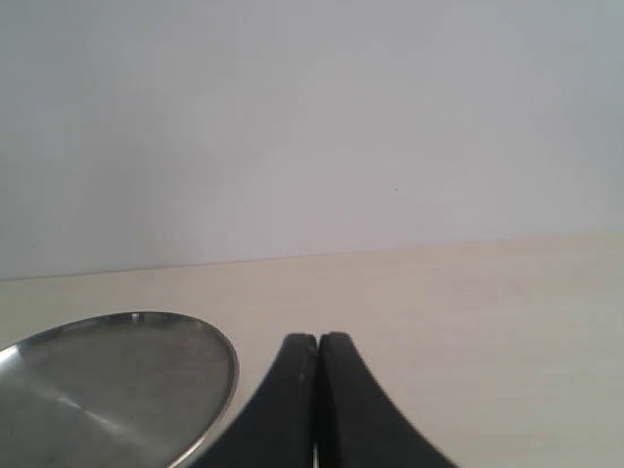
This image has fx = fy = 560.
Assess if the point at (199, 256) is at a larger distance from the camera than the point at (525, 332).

yes

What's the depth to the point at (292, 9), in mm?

569 millimetres

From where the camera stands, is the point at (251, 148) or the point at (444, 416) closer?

the point at (444, 416)

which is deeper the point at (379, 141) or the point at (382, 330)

the point at (379, 141)

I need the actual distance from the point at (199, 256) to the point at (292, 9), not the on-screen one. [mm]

318 millimetres

